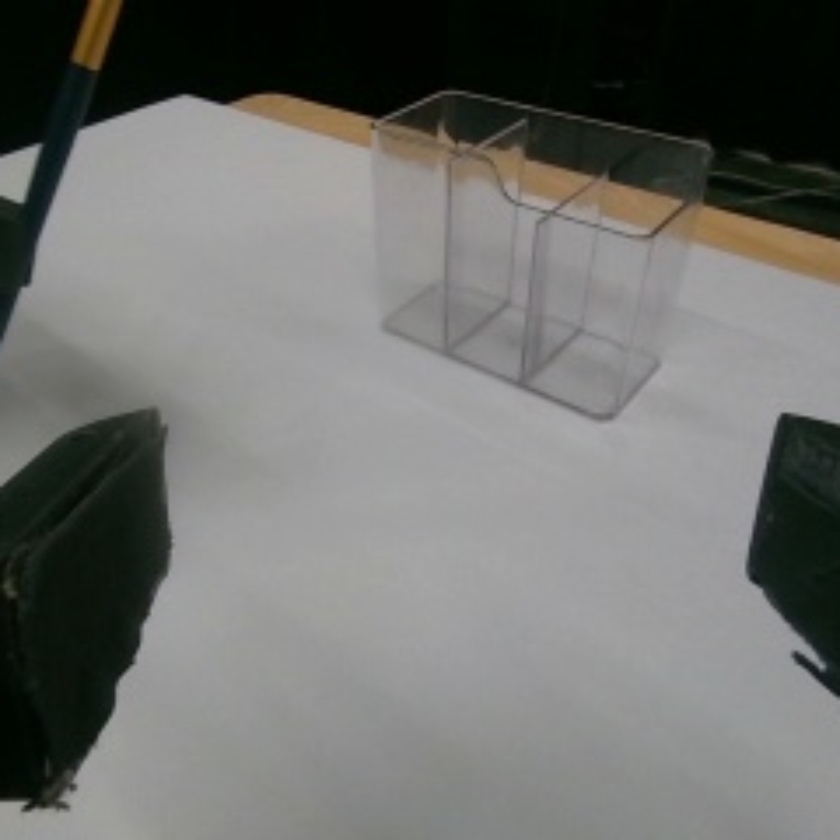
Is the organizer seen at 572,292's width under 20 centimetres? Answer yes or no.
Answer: yes
